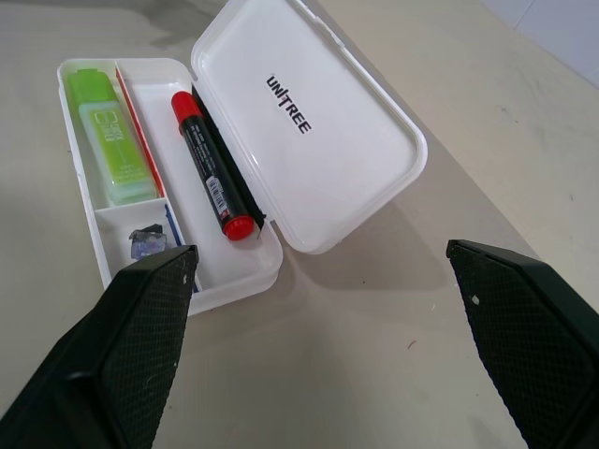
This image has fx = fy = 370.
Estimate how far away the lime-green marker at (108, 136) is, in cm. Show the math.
Physical size ≈ 2.3 cm
Edge pixels: (91, 143), (129, 129)
Apparent size = √((129 − 91)² + (143 − 129)²) = 40 px
Depth = focal length × physical size / apparent size = 370 × 2.3 / 40 = 21.3 cm
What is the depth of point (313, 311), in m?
0.197
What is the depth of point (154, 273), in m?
0.075
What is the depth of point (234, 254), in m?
0.205
